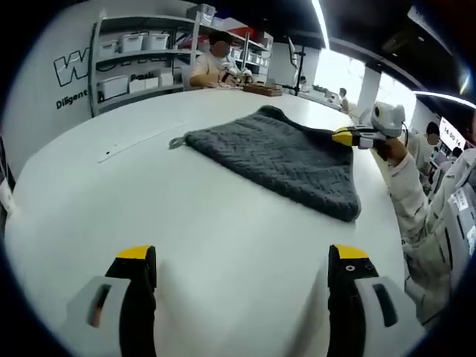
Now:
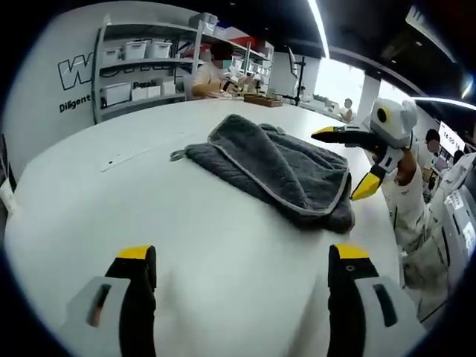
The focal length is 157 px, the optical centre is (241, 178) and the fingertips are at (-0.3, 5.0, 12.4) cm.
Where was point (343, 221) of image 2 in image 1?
[349, 207]
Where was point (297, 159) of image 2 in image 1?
[299, 147]
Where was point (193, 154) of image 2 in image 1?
[193, 140]
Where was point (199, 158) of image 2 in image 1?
[199, 145]
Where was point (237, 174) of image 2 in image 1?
[239, 160]
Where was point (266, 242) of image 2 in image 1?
[268, 231]
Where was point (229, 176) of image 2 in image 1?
[230, 162]
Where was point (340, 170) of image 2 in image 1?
[344, 158]
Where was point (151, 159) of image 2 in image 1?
[149, 148]
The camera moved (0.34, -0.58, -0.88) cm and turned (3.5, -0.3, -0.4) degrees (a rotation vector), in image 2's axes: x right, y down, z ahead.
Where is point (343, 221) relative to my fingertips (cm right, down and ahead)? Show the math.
Same point in image 1: (349, 207)
Lens distortion: too large to triangulate
Depth by eye ~ 18.0 cm
Right of the camera ~ 14.3 cm
Down from the camera ~ 6.0 cm
From the fingertips = (right, down, depth) - fingertips = (14.3, 6.0, 18.0) - (-0.3, 5.0, 12.4) = (14.6, 1.0, 5.6) cm
Is that point where the fingertips would close? no
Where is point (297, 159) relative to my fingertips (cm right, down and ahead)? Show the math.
Same point in image 1: (299, 147)
Lens distortion: small
Without the rotation = (299, 147) rotated by (-3.5, 0.3, 0.4) degrees = (300, 157)
Disparity in x = 300 - 297 = 3 px, too small to triangulate
Depth by eye ~ 31.1 cm
Right of the camera ~ 11.7 cm
Down from the camera ~ -3.9 cm
From the fingertips = (right, down, depth) - fingertips = (11.7, -3.9, 31.1) - (-0.3, 5.0, 12.4) = (12.0, -8.9, 18.7) cm
Is that point where the fingertips would close? no
